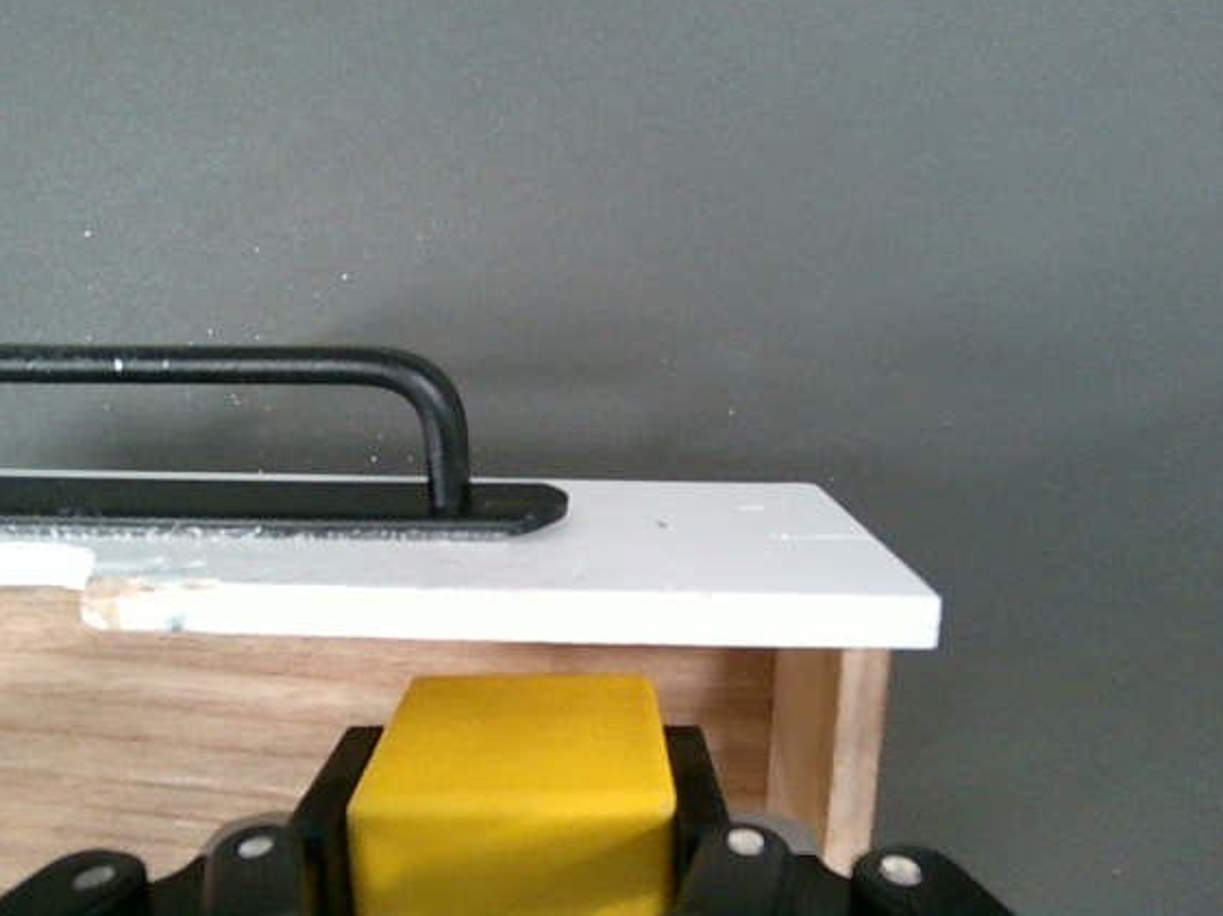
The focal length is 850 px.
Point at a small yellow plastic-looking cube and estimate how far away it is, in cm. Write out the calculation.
Location: (514, 801)
Edges: (349, 838), (671, 838)
Size in the image = 671 - 349 = 322 px
Real size: about 4.7 cm
Distance from the camera = focal length * real size / size in the image = 850 * 4.7 / 322 = 12.4 cm
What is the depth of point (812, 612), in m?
0.14
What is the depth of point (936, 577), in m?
0.33
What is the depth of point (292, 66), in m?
0.29
